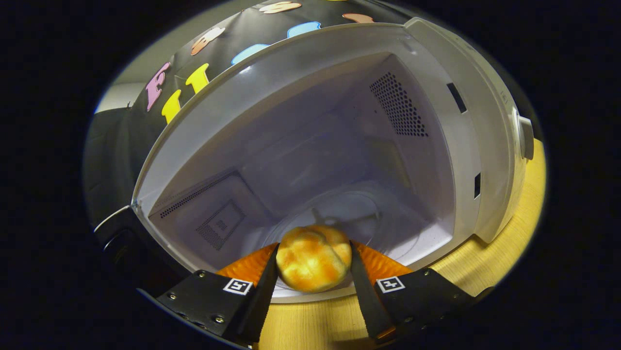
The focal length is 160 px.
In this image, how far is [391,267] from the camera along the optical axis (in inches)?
3.30

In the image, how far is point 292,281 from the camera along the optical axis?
9.3 cm

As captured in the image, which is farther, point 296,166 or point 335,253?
point 296,166

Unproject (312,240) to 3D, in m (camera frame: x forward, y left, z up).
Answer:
(0.111, 0.002, -0.051)

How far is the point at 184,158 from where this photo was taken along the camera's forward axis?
8.0 cm

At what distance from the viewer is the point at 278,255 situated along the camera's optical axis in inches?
4.37

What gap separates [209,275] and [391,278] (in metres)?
0.106

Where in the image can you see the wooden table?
[489,263]

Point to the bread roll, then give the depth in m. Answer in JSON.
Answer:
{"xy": [313, 258], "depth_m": 0.101}

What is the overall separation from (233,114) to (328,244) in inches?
4.63

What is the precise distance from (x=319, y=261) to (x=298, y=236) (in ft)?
0.094

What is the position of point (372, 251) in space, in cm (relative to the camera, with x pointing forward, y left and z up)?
(11.2, -4.7, -6.5)

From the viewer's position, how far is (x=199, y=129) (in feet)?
0.240

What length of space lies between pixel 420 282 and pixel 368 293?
0.097ft

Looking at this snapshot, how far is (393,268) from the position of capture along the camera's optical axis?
0.082 metres

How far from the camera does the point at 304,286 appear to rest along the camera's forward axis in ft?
0.298

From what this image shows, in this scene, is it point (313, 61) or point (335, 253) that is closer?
point (313, 61)

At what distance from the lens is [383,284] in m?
0.062

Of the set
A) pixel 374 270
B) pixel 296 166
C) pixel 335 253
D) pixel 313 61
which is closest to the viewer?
pixel 313 61

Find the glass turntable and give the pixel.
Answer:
(354, 218)
